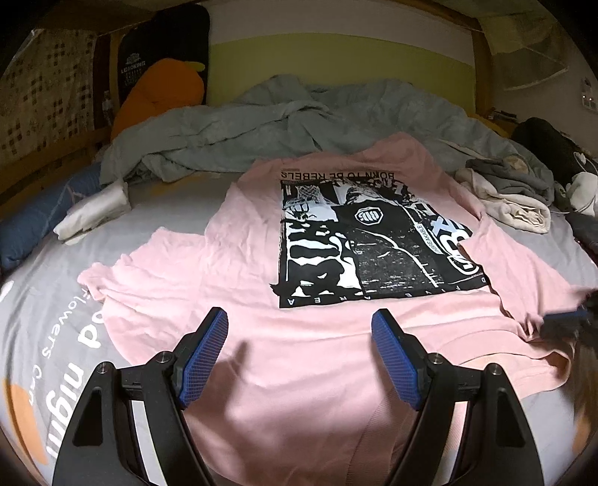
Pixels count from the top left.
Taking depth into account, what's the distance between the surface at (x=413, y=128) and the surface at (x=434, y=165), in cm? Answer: 24.9 centimeters
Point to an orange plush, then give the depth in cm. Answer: (x=161, y=90), 65.3 centimeters
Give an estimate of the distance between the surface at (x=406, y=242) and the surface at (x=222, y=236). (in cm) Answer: 19.9 centimeters
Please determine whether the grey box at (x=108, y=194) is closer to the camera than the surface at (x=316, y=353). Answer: not in frame
